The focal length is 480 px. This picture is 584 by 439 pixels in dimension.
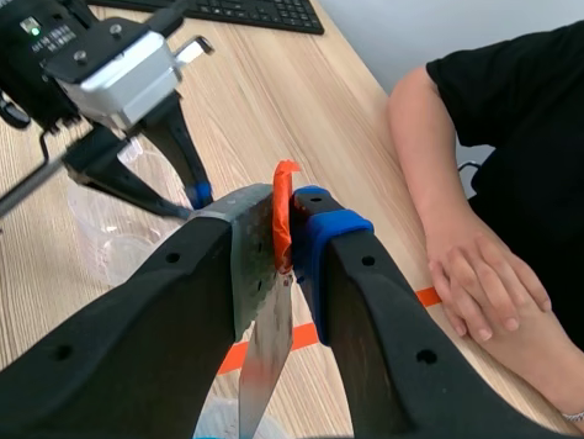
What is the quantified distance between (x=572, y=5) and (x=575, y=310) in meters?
0.49

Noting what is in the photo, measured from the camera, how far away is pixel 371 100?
0.73 m

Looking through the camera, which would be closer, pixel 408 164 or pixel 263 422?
pixel 263 422

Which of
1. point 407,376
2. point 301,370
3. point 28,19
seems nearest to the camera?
point 407,376

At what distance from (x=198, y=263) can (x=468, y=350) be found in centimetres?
46.8

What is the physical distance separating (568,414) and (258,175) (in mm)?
407

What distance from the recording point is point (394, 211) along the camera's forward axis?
591 millimetres

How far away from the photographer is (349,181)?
59.7cm

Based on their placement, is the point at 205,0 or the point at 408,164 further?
the point at 205,0

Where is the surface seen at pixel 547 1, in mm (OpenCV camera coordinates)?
(417, -355, 733)

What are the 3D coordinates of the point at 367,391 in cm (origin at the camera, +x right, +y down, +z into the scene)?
(1.2, 2.7, 7.6)

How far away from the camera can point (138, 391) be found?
7.6 centimetres

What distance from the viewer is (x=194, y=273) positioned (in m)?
0.09

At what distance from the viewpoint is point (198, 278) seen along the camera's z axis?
0.09 m

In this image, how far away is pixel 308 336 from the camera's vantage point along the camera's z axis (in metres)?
0.45

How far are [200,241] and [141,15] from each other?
0.67 m

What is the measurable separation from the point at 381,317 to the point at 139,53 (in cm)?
17.7

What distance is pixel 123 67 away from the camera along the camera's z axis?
0.20 meters

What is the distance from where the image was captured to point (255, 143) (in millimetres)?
584

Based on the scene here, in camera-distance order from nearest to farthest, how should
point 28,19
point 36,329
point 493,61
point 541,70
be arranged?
point 28,19 < point 36,329 < point 541,70 < point 493,61

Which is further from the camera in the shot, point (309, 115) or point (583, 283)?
point (309, 115)

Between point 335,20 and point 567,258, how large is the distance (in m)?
0.60

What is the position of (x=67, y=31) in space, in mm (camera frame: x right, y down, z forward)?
(-121, -101, 262)
